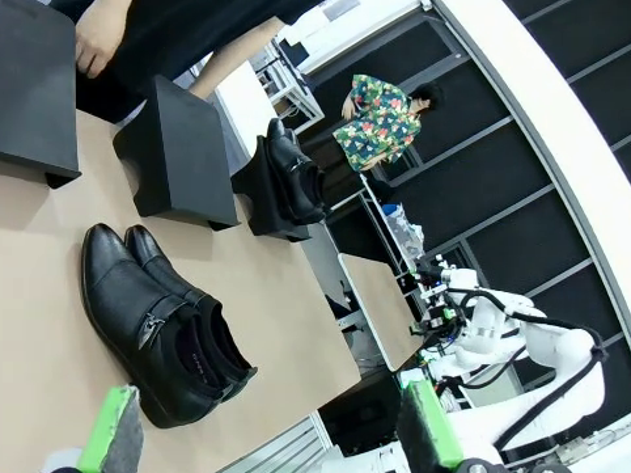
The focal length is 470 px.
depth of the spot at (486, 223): 16 feet
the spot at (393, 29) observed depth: 18 feet
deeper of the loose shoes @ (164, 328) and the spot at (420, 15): The spot at (420, 15)
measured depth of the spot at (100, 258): 2 feet
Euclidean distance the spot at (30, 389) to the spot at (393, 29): 19 feet
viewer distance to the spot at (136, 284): 2 feet
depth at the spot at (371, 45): 18 feet
